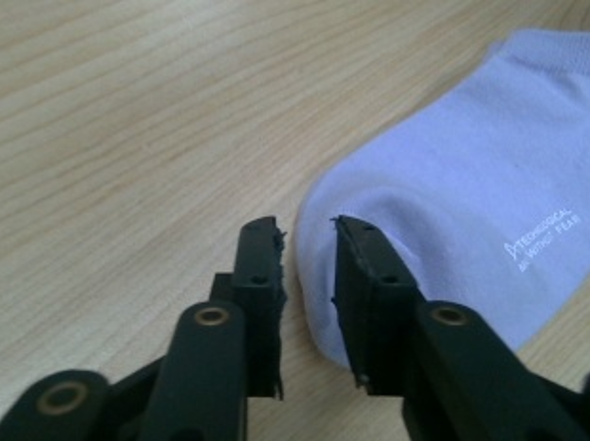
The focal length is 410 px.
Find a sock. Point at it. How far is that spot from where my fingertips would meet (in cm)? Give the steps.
Where the fingertips would meet: at (299, 255), depth ~ 11.4 cm
Sock: at (512, 181), depth ~ 15.2 cm
Forward = object depth - fingertip depth = 15.2 - 11.4 = 3.8 cm
Right of the fingertips ~ 8.2 cm
Down from the fingertips ~ -2.5 cm
Total distance = sqrt(forward**2 + right**2 + down**2) = sqrt(3.8**2 + 8.2**2 + (-2.5)**2) = 9.4 cm
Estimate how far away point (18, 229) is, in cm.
12.7
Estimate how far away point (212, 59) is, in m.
0.163
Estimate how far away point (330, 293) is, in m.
0.106
